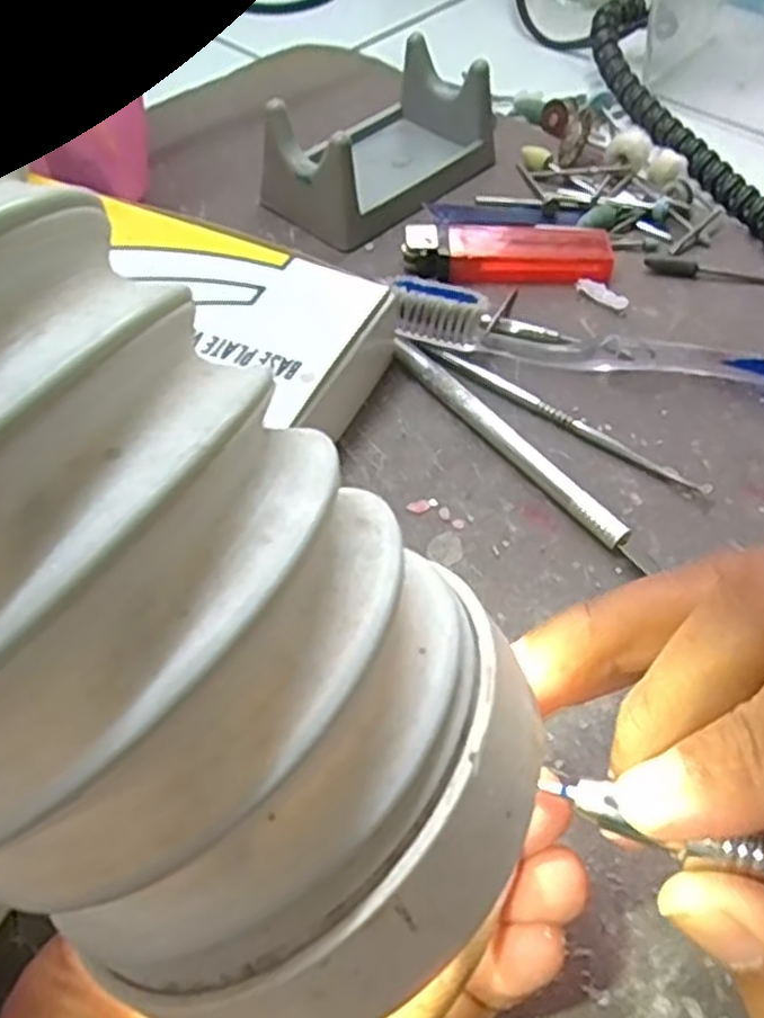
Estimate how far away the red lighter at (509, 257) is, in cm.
31.1
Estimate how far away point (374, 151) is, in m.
0.32
